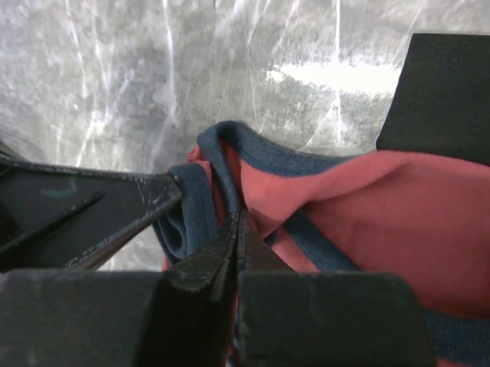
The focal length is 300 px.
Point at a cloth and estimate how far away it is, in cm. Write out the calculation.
Position in the image: (439, 110)
Edges: (433, 152), (450, 34)
Size in pixels = √((450 − 433)² + (152 − 34)²) = 119 px
True size ≈ 4.0 cm
Depth = focal length × true size / size in pixels = 300 × 4.0 / 119 = 10.1 cm
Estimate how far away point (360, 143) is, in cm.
12.7
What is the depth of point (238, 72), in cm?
15.8
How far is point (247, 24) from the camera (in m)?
0.15
